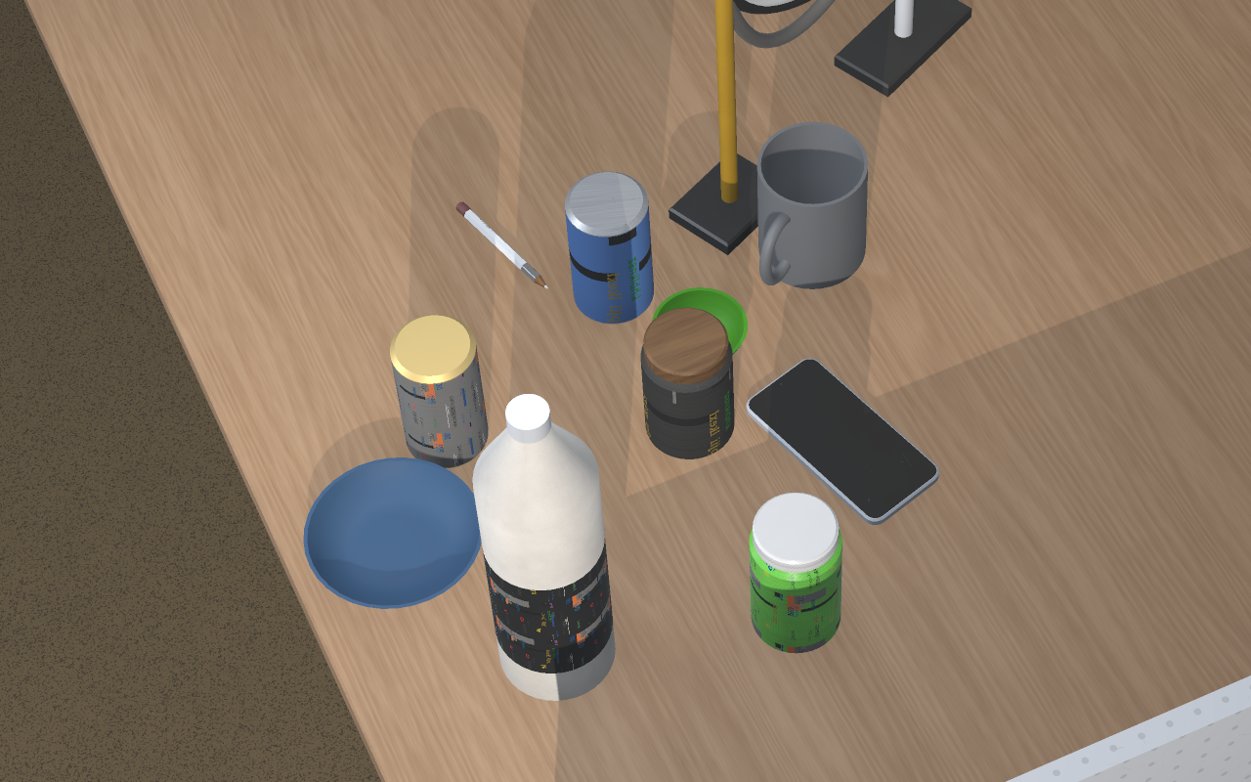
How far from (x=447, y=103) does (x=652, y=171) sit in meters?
0.20

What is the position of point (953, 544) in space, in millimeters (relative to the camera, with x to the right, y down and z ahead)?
(252, 118, 2349)

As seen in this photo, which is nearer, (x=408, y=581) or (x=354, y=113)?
(x=408, y=581)

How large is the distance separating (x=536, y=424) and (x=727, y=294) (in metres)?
0.45

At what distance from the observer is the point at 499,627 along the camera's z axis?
7.344ft

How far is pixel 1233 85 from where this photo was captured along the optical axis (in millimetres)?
2607

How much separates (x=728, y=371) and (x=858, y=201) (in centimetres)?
19.9

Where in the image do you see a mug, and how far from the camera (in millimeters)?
(806, 230), 2439 millimeters

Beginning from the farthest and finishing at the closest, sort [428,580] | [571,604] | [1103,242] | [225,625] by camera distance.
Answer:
[225,625]
[1103,242]
[428,580]
[571,604]

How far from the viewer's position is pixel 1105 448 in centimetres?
239.5

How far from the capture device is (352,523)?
2381 millimetres

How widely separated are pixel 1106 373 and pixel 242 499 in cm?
126.3

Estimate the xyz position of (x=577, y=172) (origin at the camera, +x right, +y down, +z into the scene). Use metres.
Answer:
(-0.041, -0.185, 2.585)

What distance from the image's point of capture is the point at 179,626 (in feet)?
10.84

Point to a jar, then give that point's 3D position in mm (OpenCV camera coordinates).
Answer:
(796,573), at (123, 132, 2210)

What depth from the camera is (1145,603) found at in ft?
7.58

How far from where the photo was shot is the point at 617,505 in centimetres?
238.5

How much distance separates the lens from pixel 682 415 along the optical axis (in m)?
2.35

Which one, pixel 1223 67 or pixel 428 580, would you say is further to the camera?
pixel 1223 67
